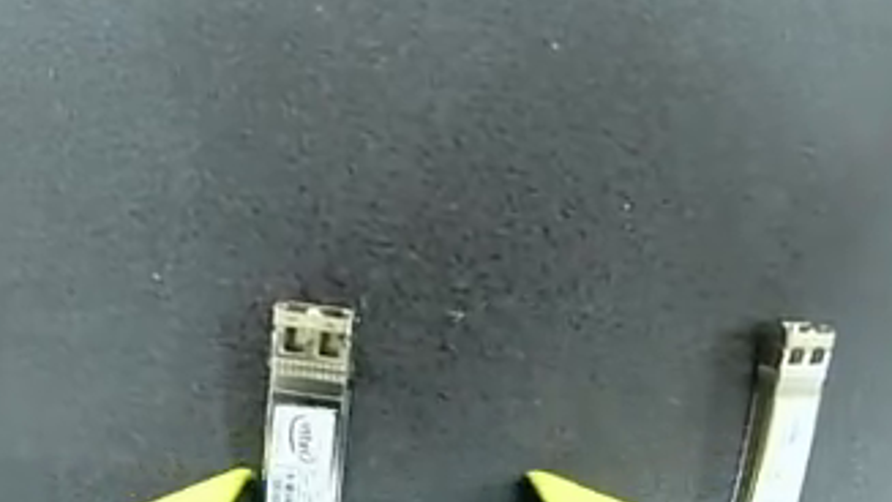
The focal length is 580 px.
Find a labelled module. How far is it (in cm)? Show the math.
Position in the image: (309, 334)
Edges: (266, 446), (345, 452)
Size in pixels = sqrt((345 - 266)^2 + (452 - 446)^2) = 79 px
Real size ≈ 1.4 cm
Depth = focal length * real size / size in pixels = 580 * 1.4 / 79 = 10.3 cm
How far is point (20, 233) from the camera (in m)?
0.106
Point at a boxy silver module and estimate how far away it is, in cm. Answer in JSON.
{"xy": [800, 347], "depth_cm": 9.2}
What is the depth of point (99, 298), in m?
0.105
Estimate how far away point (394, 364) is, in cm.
10.3
